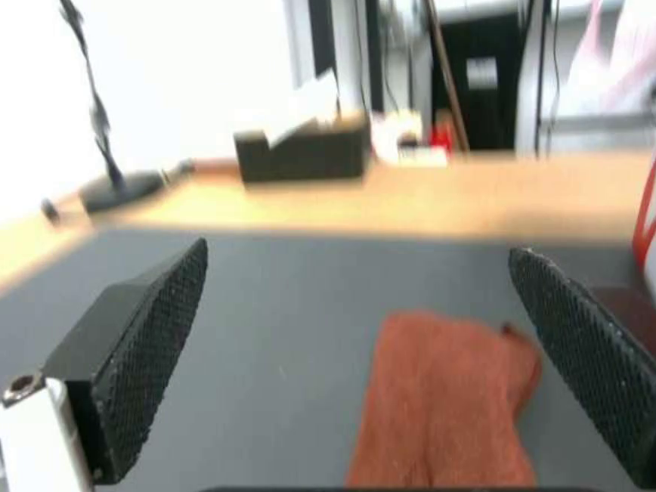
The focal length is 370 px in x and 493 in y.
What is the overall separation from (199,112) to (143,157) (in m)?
0.209

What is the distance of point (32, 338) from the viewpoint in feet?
1.335

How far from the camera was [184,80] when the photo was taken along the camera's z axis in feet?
2.497

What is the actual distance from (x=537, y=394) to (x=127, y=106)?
2.983 feet

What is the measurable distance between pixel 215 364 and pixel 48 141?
95.5 cm

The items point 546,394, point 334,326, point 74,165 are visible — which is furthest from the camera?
point 74,165

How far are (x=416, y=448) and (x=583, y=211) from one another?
351mm

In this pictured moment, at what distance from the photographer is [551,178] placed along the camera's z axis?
0.520 m

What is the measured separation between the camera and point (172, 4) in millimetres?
708

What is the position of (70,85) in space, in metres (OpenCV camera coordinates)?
(-0.616, -0.290, 0.872)

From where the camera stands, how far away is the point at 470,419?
0.223 metres

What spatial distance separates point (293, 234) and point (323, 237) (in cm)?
4.8

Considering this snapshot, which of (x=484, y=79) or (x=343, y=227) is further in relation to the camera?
(x=484, y=79)

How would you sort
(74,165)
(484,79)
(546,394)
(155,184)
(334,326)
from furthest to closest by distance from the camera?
(484,79)
(74,165)
(155,184)
(334,326)
(546,394)

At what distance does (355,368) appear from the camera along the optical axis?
0.302 metres

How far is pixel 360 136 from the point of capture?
0.598m

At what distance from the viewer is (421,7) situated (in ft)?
7.373

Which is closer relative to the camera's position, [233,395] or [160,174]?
[233,395]

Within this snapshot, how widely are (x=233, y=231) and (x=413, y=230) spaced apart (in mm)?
262

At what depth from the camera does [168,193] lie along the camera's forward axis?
2.415 feet

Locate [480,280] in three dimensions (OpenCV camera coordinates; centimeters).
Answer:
(15.0, 2.5, 36.6)

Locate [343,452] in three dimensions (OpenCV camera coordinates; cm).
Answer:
(1.0, 10.3, 24.6)

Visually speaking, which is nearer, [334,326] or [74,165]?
[334,326]
